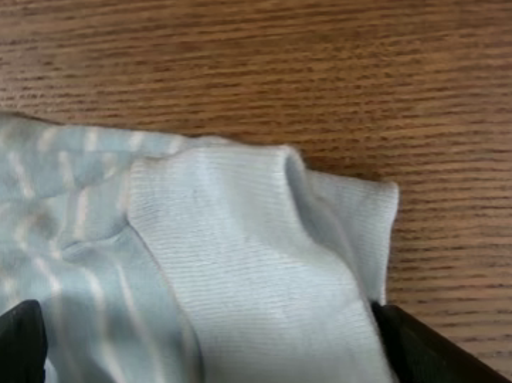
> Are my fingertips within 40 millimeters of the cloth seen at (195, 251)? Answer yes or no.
yes
